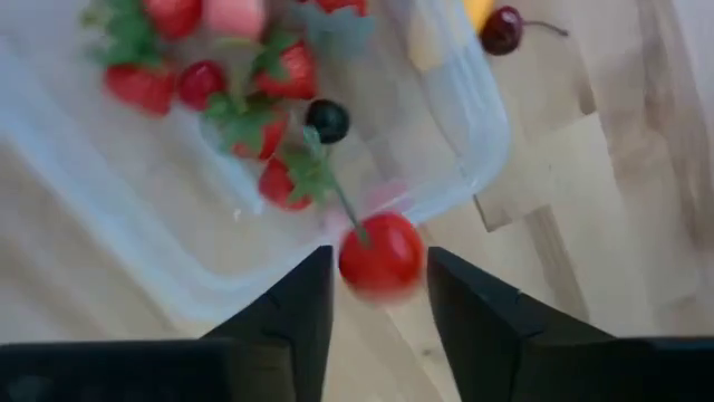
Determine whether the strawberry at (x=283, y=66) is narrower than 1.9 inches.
Yes
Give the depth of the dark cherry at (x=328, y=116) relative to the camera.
Approx. 7.5 inches
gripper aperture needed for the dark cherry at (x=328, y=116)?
Approx. 0.9 inches
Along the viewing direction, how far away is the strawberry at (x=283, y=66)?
Approx. 6.6 inches
